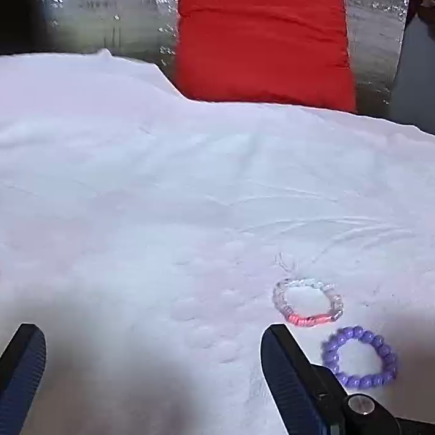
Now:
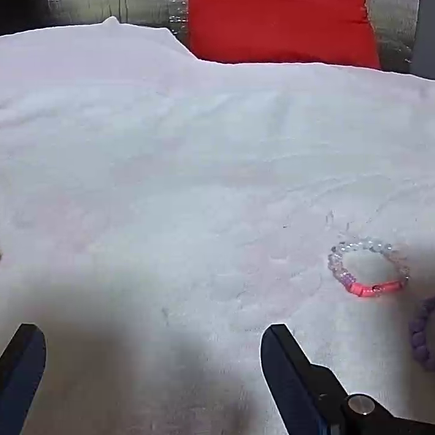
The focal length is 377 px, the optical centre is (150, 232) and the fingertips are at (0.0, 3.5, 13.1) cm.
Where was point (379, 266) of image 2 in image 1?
[317, 301]
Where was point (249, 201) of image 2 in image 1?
[209, 238]
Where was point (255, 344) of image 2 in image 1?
[204, 358]
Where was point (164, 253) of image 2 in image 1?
[132, 279]
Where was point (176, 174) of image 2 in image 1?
[149, 209]
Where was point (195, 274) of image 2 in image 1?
[157, 298]
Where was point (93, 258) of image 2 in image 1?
[72, 280]
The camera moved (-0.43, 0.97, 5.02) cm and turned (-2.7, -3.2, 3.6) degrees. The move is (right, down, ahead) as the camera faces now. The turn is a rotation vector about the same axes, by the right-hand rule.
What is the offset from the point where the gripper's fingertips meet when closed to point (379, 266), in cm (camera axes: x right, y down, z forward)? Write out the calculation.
In image 1: (317, 301)
Lens distortion: too large to triangulate
Depth by eye ≈ 21.7 cm
Right of the camera ≈ 15.3 cm
Down from the camera ≈ 2.3 cm
From the fingertips = (right, down, depth) - fingertips = (15.3, 2.3, 21.7) - (0.0, 3.5, 13.1) = (15.3, -1.2, 8.6) cm
Is that point where the fingertips would close? no
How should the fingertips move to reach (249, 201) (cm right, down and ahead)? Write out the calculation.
In image 1: (209, 238)
Lens distortion: too large to triangulate
Depth by eye ≈ 28.1 cm
Right of the camera ≈ 7.6 cm
Down from the camera ≈ -2.4 cm
From the fingertips = (right, down, depth) - fingertips = (7.6, -2.4, 28.1) - (0.0, 3.5, 13.1) = (7.6, -5.9, 15.0) cm
Is that point where the fingertips would close? no
